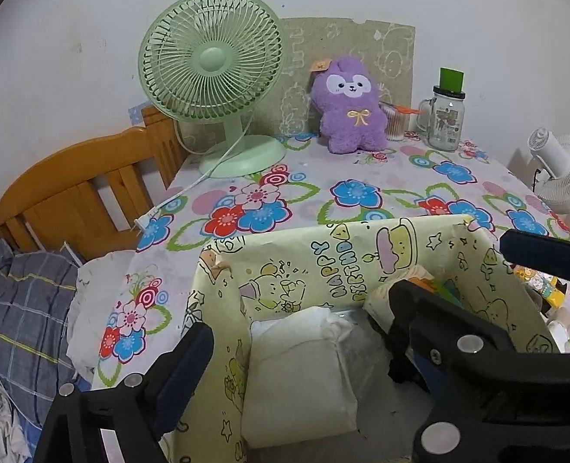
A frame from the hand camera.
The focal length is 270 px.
[request] Can you tell me whether pixel [193, 331] or pixel [289, 174] is closer to the camera?
(A) pixel [289, 174]
(B) pixel [193, 331]
[reply] (B) pixel [193, 331]
[request] How far do you reckon pixel [475, 225] is from pixel [432, 319]?
(A) 62 mm
(B) 284 mm
(C) 133 mm
[reply] (C) 133 mm
[request] Of pixel [299, 43] and pixel [475, 225], is the latter farther from the camera?
(A) Yes
(B) No
[reply] (B) No
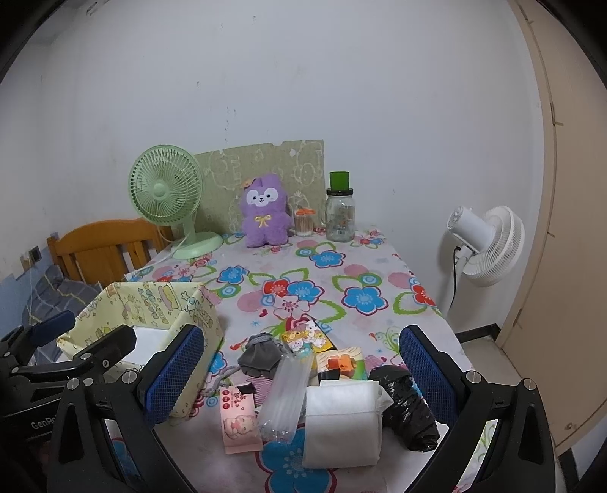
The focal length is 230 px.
[request] Can you tell me whether pixel [195, 315] or pixel [208, 432] is closer to the camera?
(A) pixel [208, 432]
(B) pixel [195, 315]
[reply] (A) pixel [208, 432]
[request] How far do you reckon pixel [252, 263] is from pixel [208, 432]?
(A) 822 mm
(B) 412 mm
[reply] (B) 412 mm
[request] Of pixel [252, 263] and pixel [285, 195], is the latter farther from the camera?
(A) Yes
(B) No
[reply] (A) Yes
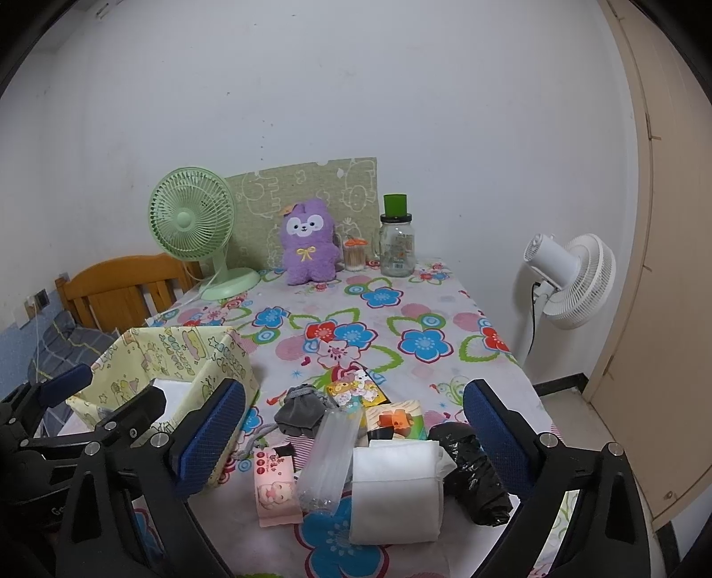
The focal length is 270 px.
[request] Can you tell me whether pixel [142, 249] or pixel [413, 154] is closer to the camera?
(A) pixel [142, 249]
(B) pixel [413, 154]
[reply] (B) pixel [413, 154]
[request] How far do you reckon pixel [323, 321] is from pixel [557, 467]?
(A) 449 mm
(B) 303 mm
[reply] (A) 449 mm
[request] Of pixel [265, 186] and pixel [557, 467], is the latter farther from the camera?
(A) No
(B) Yes
[reply] (A) No
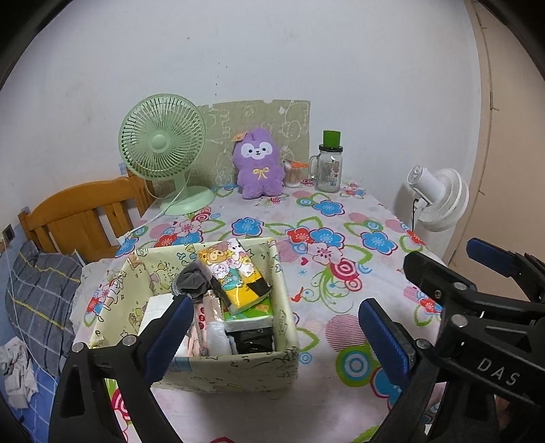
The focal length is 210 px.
[request] Can you tell me whether pixel [261, 96] or pixel [172, 249] is closer to the camera?
(A) pixel [261, 96]
(B) pixel [172, 249]
[reply] (B) pixel [172, 249]
[request] How far do you reckon pixel [305, 157] is from pixel [318, 393]?
(A) 2217 mm
(B) 1505 mm
(C) 693 mm
(D) 1021 mm
[reply] (C) 693 mm
[request] Of pixel [336, 248] and pixel [238, 360], is the latter farther from the camera?
(A) Yes
(B) No
[reply] (B) No
